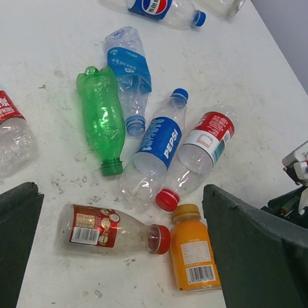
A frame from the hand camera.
the crushed green bottle located at (x=101, y=118) side relative to gripper (left/right):
left
the crushed green bottle located at (x=101, y=118) approach depth from fingertips:
21.0 cm
